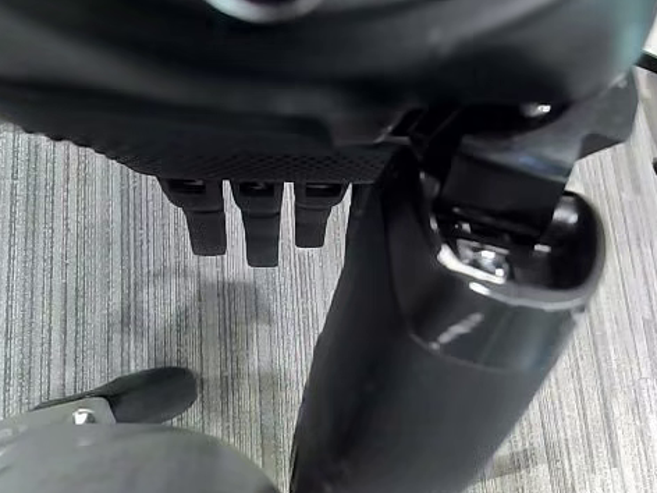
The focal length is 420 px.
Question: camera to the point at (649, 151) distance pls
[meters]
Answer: roughly 1.223 metres

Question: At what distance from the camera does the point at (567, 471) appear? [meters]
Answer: roughly 0.845 metres

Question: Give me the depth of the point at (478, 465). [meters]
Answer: roughly 0.082 metres

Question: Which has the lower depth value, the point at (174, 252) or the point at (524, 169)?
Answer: the point at (524, 169)

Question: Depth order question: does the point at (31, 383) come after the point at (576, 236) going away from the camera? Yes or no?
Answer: yes

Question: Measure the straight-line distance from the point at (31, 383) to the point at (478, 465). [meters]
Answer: roughly 0.633 metres

